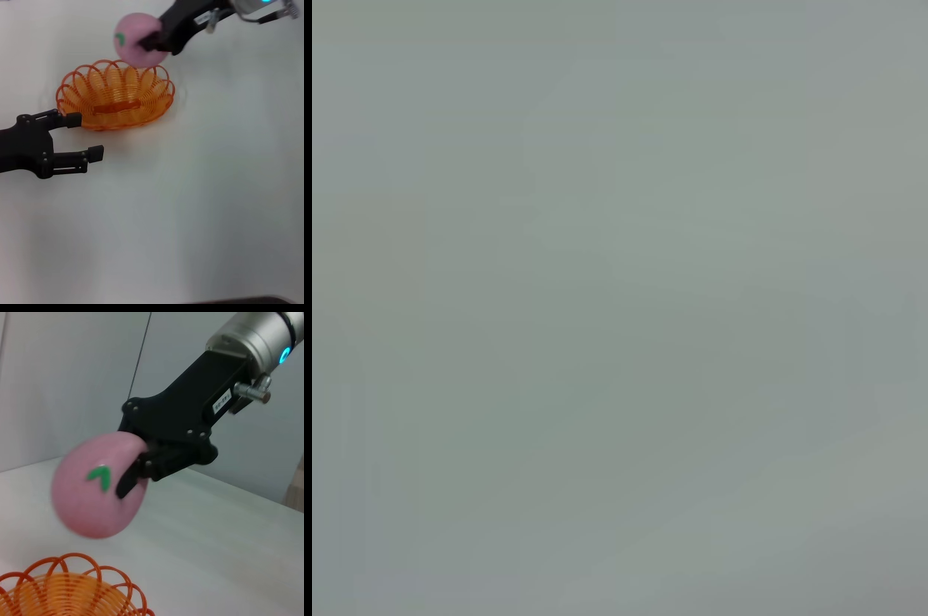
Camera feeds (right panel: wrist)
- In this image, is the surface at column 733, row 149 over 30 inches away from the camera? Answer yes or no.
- no
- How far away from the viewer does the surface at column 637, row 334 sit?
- roughly 17.9 inches
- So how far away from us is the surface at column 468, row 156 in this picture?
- roughly 19.7 inches
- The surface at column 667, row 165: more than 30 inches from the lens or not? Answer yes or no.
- no
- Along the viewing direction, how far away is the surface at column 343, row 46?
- roughly 21.0 inches
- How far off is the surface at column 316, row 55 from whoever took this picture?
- roughly 20.9 inches
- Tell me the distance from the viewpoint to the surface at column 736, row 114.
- roughly 20.3 inches
